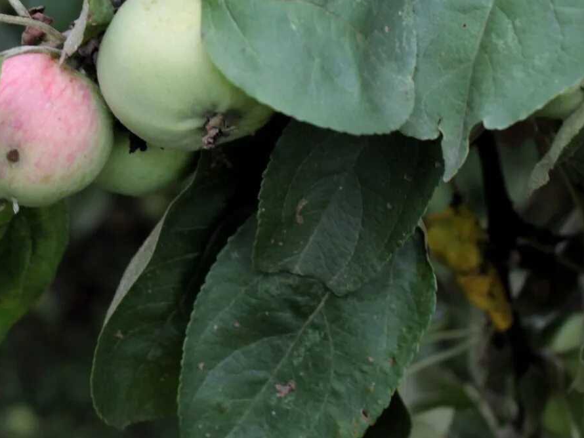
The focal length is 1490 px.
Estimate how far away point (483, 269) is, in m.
0.498
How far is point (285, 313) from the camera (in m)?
0.393
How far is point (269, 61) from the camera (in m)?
0.330
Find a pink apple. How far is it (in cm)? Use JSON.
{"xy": [35, 134], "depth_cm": 35.6}
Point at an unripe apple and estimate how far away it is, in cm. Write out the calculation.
Pixel: (170, 73)
Edges: (128, 0), (213, 144)
Span in the image = √((213 − 128)² + (144 − 0)²) = 167 px
True span ≈ 3.9 cm
Depth = focal length × true span ÷ span in the image = 1490 × 3.9 ÷ 167 = 34.8 cm
